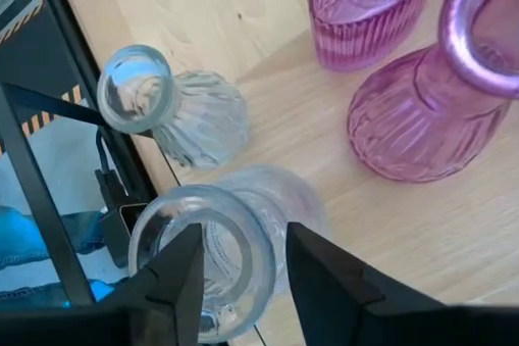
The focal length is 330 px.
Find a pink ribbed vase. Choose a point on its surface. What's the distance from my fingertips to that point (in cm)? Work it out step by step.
Where the fingertips would meet: at (249, 239), depth: about 10.9 cm
Pink ribbed vase: at (359, 27), depth: about 15.4 cm
Forward = object depth - fingertip depth = 15.4 - 10.9 = 4.5 cm
Right of the fingertips: about 5.6 cm
Down from the fingertips: about -9.1 cm
Distance = sqrt(forward^2 + right^2 + down^2) = sqrt(4.5^2 + 5.6^2 + (-9.1)^2) = 11.6 cm
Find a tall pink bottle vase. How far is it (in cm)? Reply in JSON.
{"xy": [423, 118], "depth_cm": 12.0}
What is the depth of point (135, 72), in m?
0.140
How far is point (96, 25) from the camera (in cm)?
34.4
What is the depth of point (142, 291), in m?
0.062
